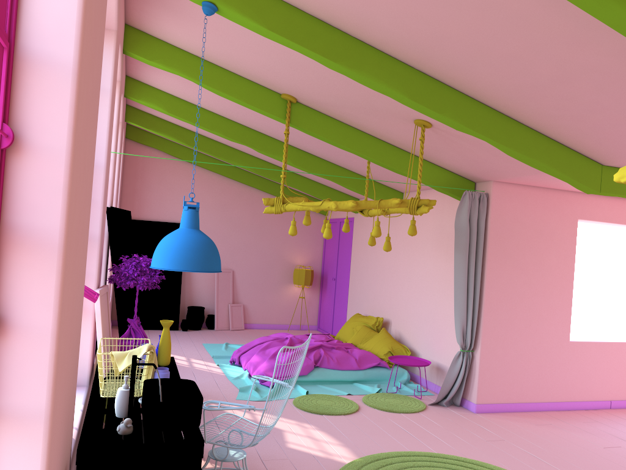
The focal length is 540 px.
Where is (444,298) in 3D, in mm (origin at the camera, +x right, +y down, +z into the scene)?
(1862, 814, 7661)

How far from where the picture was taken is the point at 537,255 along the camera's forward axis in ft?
23.2

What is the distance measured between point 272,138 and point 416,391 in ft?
14.0

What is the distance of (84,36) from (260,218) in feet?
33.4

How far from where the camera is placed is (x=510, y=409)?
274 inches

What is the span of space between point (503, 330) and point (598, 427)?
157cm

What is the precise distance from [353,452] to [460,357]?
2.36 m

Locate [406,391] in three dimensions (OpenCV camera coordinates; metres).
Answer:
(1.32, 2.11, 7.62)

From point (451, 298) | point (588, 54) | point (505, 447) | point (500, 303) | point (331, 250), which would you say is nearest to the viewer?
point (588, 54)

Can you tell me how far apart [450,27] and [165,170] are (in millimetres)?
8599

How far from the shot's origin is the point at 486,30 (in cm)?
369

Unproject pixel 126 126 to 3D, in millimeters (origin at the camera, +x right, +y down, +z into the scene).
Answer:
(-3770, -2312, 10979)

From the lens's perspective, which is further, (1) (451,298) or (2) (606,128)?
(1) (451,298)

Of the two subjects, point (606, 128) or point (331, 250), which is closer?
point (606, 128)

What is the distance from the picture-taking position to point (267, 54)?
17.3 feet

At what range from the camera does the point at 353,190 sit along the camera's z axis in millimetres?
8828

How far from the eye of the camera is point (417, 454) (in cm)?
513

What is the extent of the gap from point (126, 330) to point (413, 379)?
14.5 ft

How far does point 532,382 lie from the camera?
7.10 m

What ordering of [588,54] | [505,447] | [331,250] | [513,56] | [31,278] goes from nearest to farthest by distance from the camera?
[31,278] < [588,54] < [513,56] < [505,447] < [331,250]

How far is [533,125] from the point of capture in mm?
4882

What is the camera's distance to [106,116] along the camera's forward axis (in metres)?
4.28

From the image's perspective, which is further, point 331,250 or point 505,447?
point 331,250
